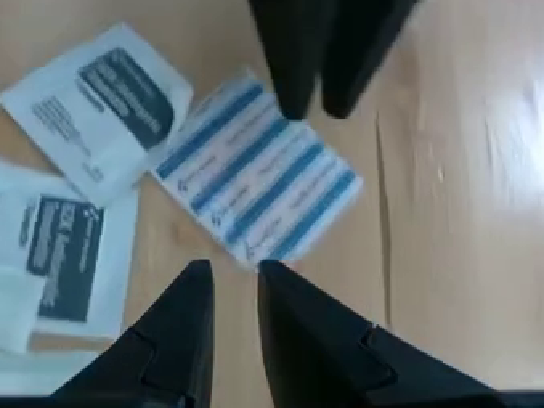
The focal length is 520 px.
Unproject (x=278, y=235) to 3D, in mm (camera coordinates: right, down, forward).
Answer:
(2, 11, 184)

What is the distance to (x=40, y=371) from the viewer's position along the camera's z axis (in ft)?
0.456

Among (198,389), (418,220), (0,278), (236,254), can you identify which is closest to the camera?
(198,389)

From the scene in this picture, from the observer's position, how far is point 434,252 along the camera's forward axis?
208 mm

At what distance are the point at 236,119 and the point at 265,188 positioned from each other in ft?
0.092

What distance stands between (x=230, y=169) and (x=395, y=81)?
0.294 ft

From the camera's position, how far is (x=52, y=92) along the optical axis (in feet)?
0.546

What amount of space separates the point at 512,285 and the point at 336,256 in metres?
0.077

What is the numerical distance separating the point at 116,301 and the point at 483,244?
0.145m

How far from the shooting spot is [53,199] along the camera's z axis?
0.155 metres

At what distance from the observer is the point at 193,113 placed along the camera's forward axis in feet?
0.609

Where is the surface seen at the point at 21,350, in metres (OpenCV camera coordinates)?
(-0.070, 0.041, 0.138)

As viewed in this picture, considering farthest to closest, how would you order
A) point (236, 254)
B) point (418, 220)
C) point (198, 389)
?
point (418, 220)
point (236, 254)
point (198, 389)

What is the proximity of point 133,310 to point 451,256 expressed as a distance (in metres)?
0.123

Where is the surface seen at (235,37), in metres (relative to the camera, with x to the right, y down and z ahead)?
(-0.015, -0.065, 0.204)

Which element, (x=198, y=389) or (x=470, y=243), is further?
(x=470, y=243)

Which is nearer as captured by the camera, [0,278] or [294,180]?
[0,278]

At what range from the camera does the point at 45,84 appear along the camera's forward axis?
16.6cm

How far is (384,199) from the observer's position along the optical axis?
0.207 meters

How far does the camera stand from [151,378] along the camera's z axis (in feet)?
0.196

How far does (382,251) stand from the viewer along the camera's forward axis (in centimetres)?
19.9

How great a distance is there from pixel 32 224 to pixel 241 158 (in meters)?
0.075

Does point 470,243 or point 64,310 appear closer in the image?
point 64,310
